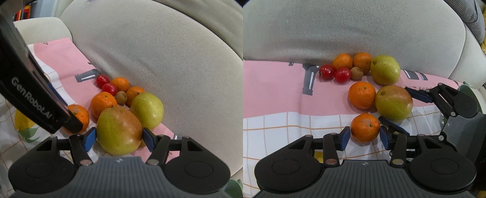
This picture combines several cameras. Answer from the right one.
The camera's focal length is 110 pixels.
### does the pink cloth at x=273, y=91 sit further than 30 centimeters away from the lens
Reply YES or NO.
NO.

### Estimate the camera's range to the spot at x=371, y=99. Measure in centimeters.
Roughly 18.0 centimeters.

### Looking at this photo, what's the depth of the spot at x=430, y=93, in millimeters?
Estimated at 157 millimeters.

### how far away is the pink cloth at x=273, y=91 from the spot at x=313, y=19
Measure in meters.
Best guess: 0.156 meters.

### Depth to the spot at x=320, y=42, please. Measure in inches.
Somewhere near 7.9 inches.

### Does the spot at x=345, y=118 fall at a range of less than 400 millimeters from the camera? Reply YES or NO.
YES.

